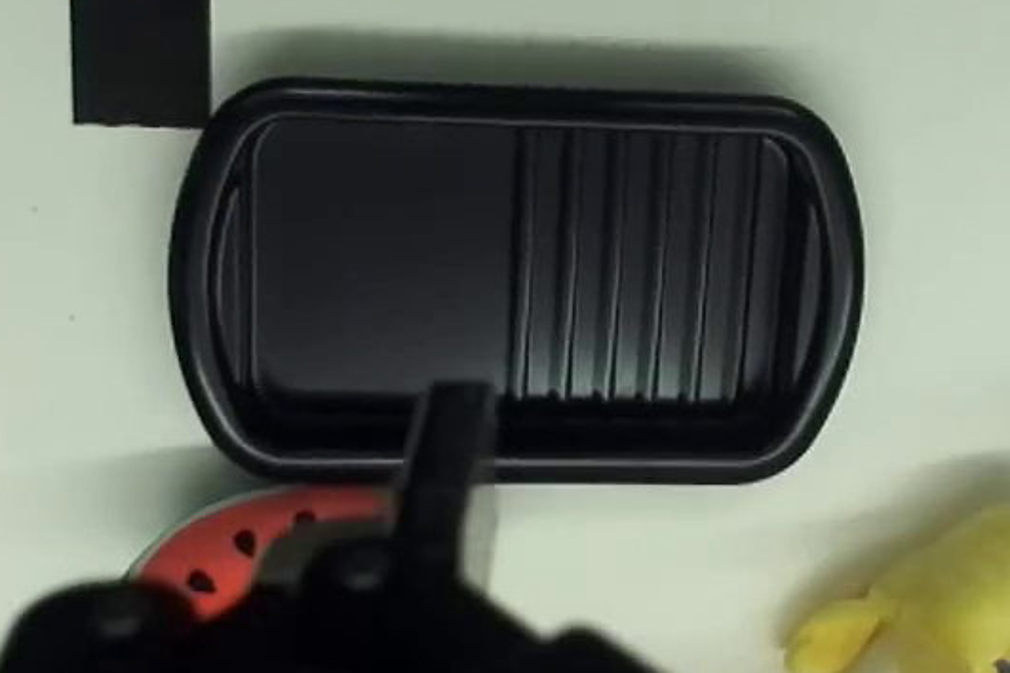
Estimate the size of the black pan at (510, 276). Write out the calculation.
Real size ≈ 26.4 cm
Edges: (168, 278), (864, 285)
Apparent size = √((864 - 168)² + (285 - 278)²) = 696 px
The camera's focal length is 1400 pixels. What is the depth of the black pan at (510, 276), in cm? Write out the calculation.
Depth = focal length × real size / apparent size = 1400 × 26.4 / 696 = 53.1 cm
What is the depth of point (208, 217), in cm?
51.0
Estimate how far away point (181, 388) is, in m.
0.549
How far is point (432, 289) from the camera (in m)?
0.543
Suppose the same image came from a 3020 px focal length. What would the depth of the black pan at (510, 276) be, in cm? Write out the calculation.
Depth = focal length × real size / apparent size = 3020 × 26.4 / 696 = 114.6 cm
